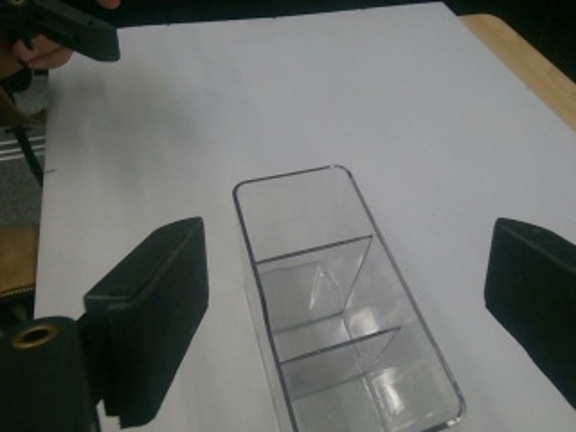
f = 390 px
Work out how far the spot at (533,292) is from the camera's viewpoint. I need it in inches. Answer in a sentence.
It's 3.1 in away.
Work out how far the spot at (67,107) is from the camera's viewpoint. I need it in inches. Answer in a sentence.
It's 14.6 in away.
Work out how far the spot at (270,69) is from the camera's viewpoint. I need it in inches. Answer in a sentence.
It's 17.0 in away.
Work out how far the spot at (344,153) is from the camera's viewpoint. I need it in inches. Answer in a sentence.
It's 14.3 in away.
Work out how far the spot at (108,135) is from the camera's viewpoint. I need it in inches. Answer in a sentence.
It's 13.9 in away.
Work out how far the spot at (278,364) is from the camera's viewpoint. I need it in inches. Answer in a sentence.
It's 6.3 in away.
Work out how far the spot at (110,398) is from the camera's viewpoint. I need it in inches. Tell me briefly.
Roughly 2.6 in.
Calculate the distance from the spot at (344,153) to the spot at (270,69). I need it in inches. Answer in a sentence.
I get 5.7 in.
